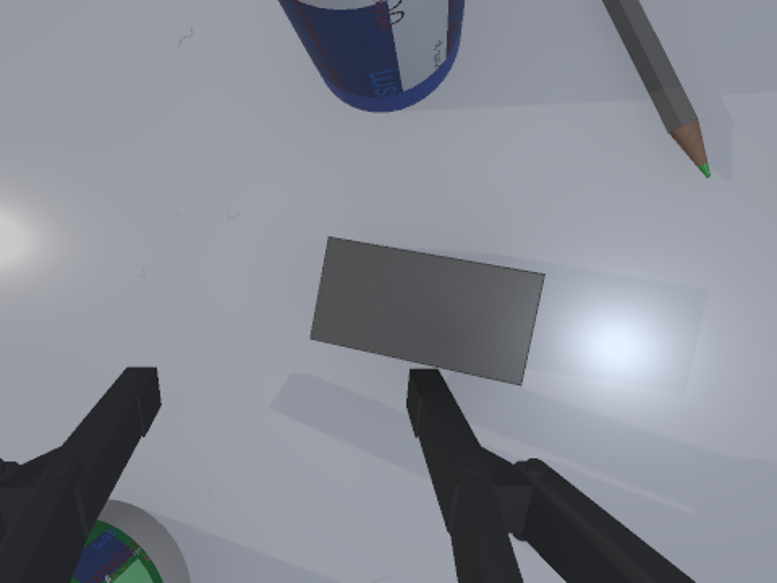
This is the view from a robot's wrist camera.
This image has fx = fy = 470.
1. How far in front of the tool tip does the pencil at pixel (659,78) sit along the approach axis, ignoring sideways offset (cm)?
1.5
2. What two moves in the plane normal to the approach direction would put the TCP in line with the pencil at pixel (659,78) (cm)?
right: 11.4, then up: 9.5
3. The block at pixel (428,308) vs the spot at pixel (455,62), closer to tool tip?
block at pixel (428,308)
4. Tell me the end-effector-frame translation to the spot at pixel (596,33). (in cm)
right: 10.2, then up: 10.9, then forward: 3.2
